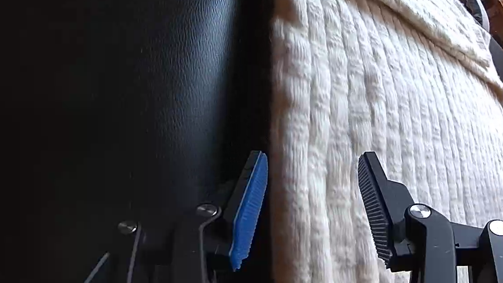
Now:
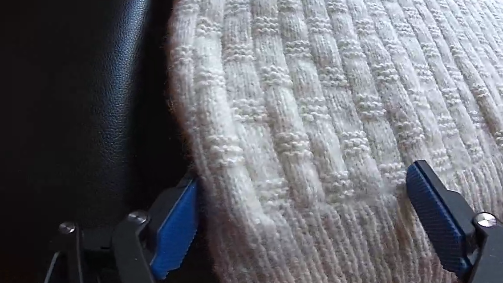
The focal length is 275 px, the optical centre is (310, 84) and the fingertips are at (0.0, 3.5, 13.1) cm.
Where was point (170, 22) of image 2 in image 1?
[269, 127]
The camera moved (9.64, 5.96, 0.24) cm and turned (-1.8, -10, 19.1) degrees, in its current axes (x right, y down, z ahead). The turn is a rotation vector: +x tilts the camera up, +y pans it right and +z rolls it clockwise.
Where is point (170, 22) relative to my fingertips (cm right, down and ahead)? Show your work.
Same point in image 1: (269, 127)
Lens distortion: too large to triangulate
Depth ≈ 14.2 cm
Right of the camera ≈ -8.1 cm
Down from the camera ≈ -3.6 cm
Offset = (right, down, depth) − fingertips = (-8.1, -3.6, 14.2) − (0.0, 3.5, 13.1) = (-8.1, -7.1, 1.1) cm
Between the fingers? no
